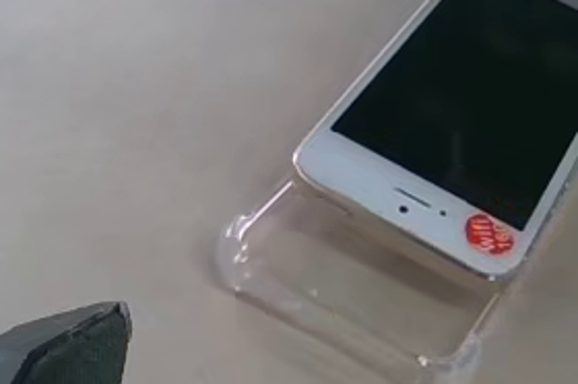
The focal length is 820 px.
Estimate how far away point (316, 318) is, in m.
0.167
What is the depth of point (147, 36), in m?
0.220
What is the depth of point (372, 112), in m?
0.192
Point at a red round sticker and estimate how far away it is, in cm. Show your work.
Location: (488, 236)
Edge pixels: (467, 223), (509, 249)
Span in pixels = √((509 - 467)² + (249 - 223)²) = 49 px
Actual span ≈ 1.1 cm
Distance from the camera = focal length × actual span / span in pixels = 820 × 1.1 / 49 = 18.4 cm
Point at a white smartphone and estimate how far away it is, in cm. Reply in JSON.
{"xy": [455, 141], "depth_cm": 19.0}
